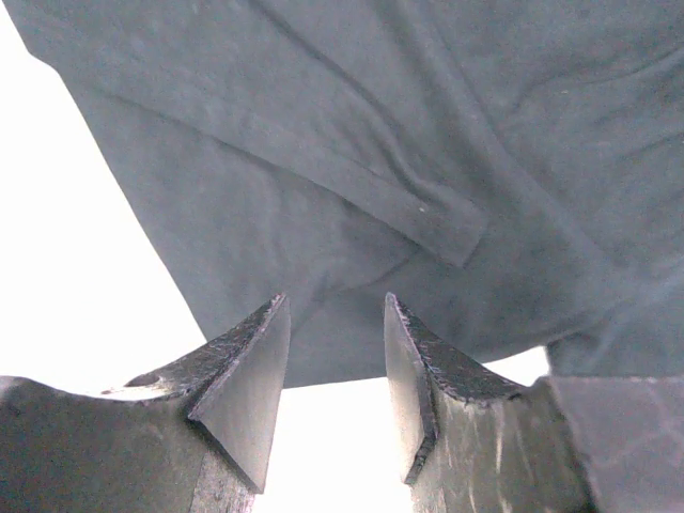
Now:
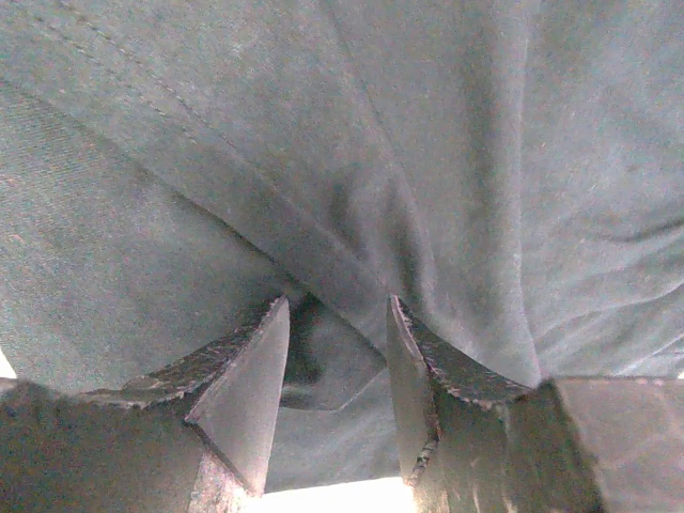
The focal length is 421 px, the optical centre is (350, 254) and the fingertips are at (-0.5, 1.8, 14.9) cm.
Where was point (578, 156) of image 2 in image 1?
[515, 22]
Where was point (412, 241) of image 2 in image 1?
[379, 131]
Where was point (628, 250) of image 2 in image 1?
[622, 85]
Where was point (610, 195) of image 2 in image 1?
[574, 43]
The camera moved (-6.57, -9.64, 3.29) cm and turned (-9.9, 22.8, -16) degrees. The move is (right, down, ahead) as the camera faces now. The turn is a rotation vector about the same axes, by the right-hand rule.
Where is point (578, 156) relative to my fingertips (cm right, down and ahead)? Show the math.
In image 1: (515, 22)
Lens distortion: small
Without the rotation = (515, 22) rotated by (9.9, -22.8, 16) degrees = (415, -18)
Disparity in y = -18 - 156 = -174 px
Pixels from centre = -18 - 254 = -272 px
Depth = (focal length * move down - pixels from centre * move ahead) / disparity = (421 * (-9.64) - (-272) * 3.29) / (-174) = (-4058.44 - (-894.88)) / (-174) = -3163.56 / (-174) = 18.2 cm
Right of the camera ~ 10.0 cm
Down from the camera ~ -4.3 cm
Offset = (right, down, depth) - fingertips = (10.0, -4.3, 18.2) - (-0.5, 1.8, 14.9) = (10.5, -6.1, 3.3) cm
Is that point where the fingertips would close? no
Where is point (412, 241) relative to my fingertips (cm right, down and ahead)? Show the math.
In image 1: (379, 131)
Lens distortion: small
Without the rotation = (379, 131) rotated by (9.9, -22.8, 16) degrees = (253, 30)
Disparity in y = 30 - 241 = -211 px
Pixels from centre = 30 - 254 = -224 px
Depth = (focal length * move down - pixels from centre * move ahead) / disparity = (421 * (-9.64) - (-224) * 3.29) / (-211) = (-4058.44 - (-736.96)) / (-211) = -3321.48 / (-211) = 15.7 cm
Right of the camera = (x - centre x) * depth / focal length = (412 - 350) * 15.7 / 421 = 2.3 cm
Down from the camera = (y - centre y) * depth / focal length = (241 - 254) * 15.7 / 421 = -0.5 cm
Offset = (right, down, depth) - fingertips = (2.3, -0.5, 15.7) - (-0.5, 1.8, 14.9) = (2.8, -2.3, 0.8) cm
Is that point where the fingertips would close? no
